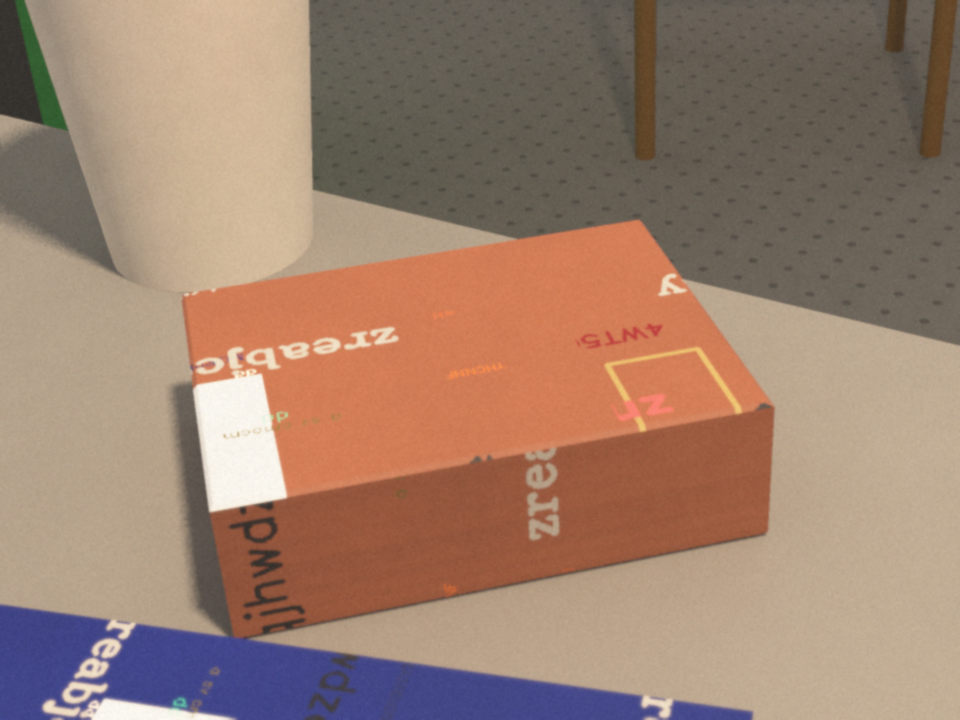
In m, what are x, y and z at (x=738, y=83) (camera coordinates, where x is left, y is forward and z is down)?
(-0.388, 2.284, -0.415)

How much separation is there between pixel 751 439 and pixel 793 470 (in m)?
0.03

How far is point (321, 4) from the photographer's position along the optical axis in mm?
2695

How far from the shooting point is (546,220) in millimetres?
1945

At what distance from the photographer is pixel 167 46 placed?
1.037ft

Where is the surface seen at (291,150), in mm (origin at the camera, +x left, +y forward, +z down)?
(43, 348, -48)

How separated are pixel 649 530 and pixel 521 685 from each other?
6.9 cm

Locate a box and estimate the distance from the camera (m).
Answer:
(467, 424), 0.253 m

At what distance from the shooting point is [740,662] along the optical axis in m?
0.24

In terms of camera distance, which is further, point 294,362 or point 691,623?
point 294,362

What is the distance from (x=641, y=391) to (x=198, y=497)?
3.47 inches

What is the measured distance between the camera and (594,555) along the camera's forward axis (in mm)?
261

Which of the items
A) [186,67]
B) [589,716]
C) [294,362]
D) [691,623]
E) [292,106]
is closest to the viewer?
[589,716]

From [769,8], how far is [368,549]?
7.974ft

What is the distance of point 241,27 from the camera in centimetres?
32.1

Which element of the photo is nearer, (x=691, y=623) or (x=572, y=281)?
(x=691, y=623)

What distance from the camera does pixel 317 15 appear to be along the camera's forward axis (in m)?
2.65

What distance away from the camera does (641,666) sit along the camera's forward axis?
0.24 meters
